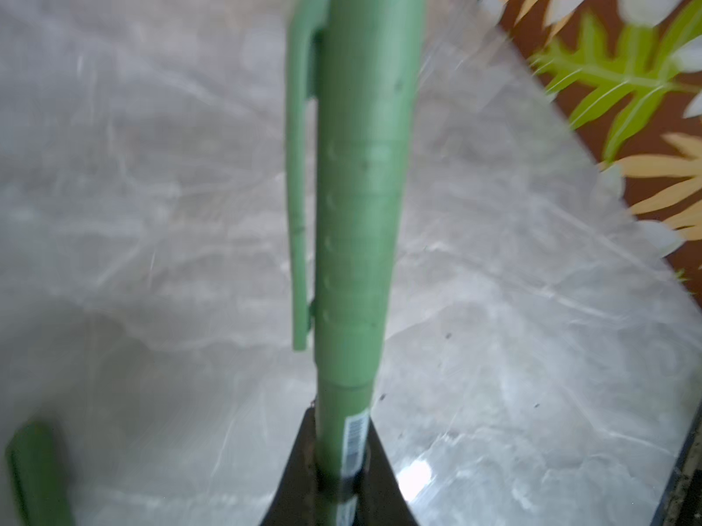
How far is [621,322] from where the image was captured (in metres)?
0.38

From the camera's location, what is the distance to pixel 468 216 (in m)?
0.33

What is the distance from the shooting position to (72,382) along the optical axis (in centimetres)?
15.2

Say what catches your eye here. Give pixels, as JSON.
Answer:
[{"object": "pale green pen", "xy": [346, 400]}, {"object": "pale green cap", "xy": [364, 181]}]

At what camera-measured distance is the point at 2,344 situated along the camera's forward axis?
0.14m

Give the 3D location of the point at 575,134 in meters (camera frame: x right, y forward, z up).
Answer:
(0.409, 0.564, 0.221)

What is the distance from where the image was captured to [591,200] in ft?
1.50

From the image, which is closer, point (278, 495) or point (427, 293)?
point (278, 495)

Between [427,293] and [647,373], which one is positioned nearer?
[427,293]

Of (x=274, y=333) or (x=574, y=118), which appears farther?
(x=574, y=118)

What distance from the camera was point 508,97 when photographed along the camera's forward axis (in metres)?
0.47

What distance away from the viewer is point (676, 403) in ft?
1.20

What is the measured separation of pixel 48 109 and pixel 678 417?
0.66 metres

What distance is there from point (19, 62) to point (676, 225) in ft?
2.68

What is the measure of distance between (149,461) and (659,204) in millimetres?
729

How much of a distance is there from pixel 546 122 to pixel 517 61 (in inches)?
5.15

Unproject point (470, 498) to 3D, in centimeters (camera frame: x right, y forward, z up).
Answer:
(8.7, 22.3, -16.1)

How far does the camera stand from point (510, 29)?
0.59 m
